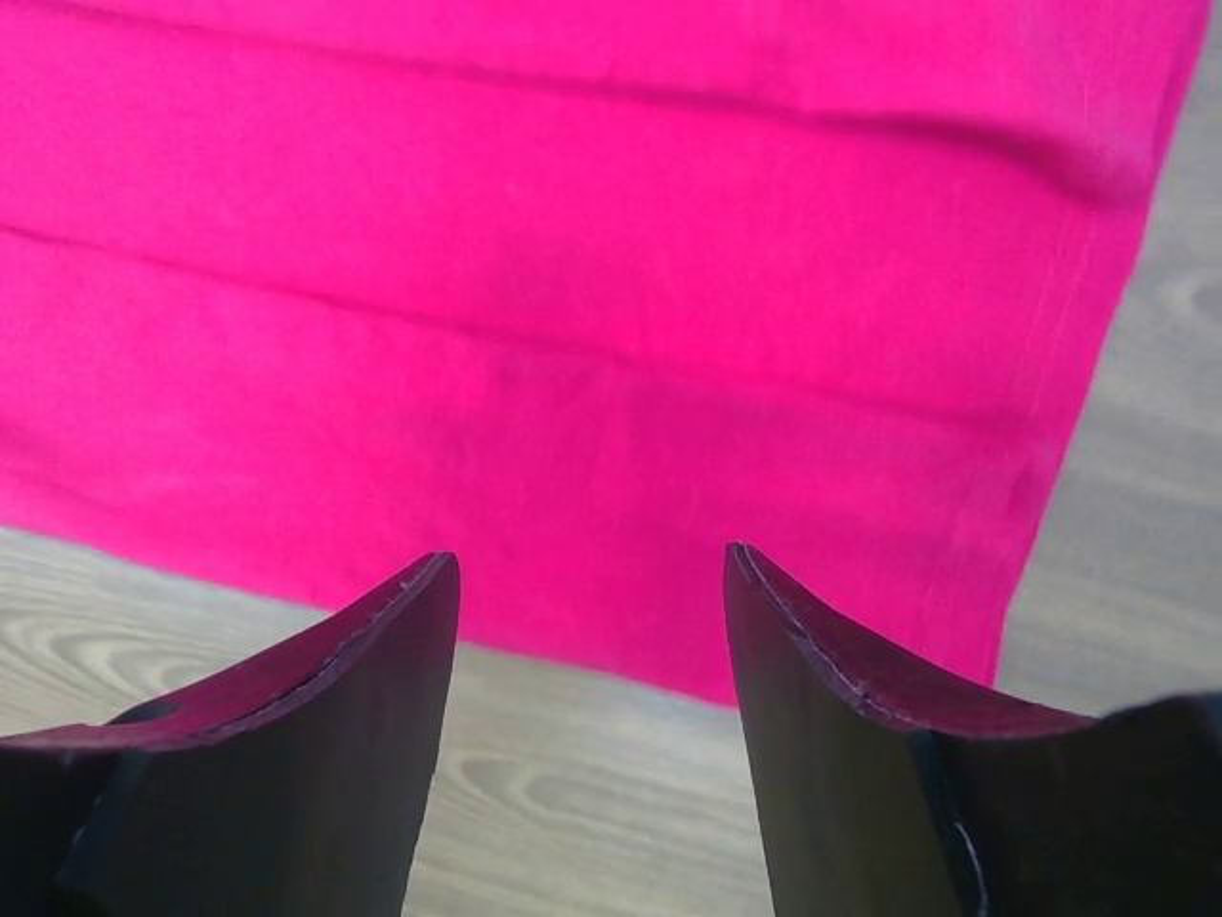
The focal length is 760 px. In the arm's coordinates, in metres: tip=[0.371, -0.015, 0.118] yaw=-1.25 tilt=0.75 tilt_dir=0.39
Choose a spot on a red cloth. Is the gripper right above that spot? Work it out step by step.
Red cloth: pixel (579, 295)
Spot straight below the gripper: (617, 491)
Gap right in the picture ≈ -0.010 m
Gap up in the picture ≈ 0.059 m
Picture right, in the arm's axes = (cos(yaw), sin(yaw)) = (cos(-1.25), sin(-1.25)) = (0.315, -0.949)
Picture up, in the arm's axes = (-sin(yaw), cos(yaw)) = (0.949, 0.315)
Move = gap right · picture right + gap up · picture up = -0.010 · (0.315, -0.949) + 0.059 · (0.949, 0.315) = (0.053, 0.028) m
New position = tip + move = (0.371, -0.015) + (0.053, 0.028) = (0.424, 0.013) m
Length of the move = √(0.053² + 0.028²) = 0.060 m
Lined up (within 0.02 m)? 0.060 ≥ 0.02, so no
